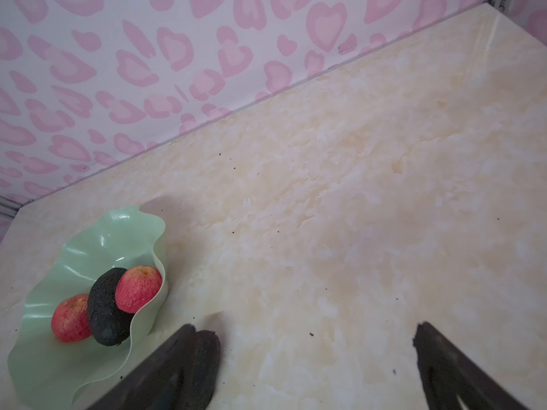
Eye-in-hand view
Moving the red fruit at [138, 288] the greatest distance sideways to touch a side border, which border, right or left, would it touch?
=> Right
If the camera turned away from the red fruit at [138, 288] by mistake, from which edge of the view would the red fruit at [138, 288] leave, left or right?
=> Left
Starting from the middle of the photo, should the arm slide left or right to avoid the dark bumpy fruit at [108, 319]?
=> Right
